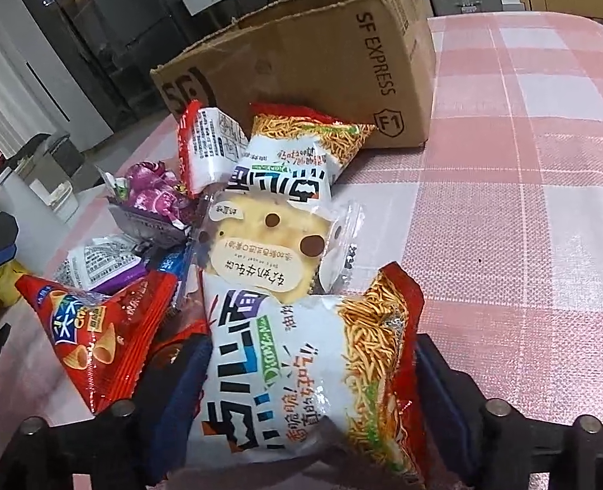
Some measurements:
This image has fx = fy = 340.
How far off is the point at (126, 74) from whoever took this picture?
approximately 212.6 centimeters
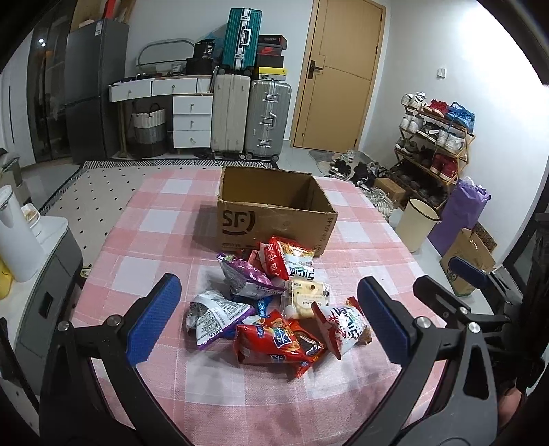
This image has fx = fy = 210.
How far off is the point at (215, 59) from whoever took this picture?
approximately 141.7 centimeters
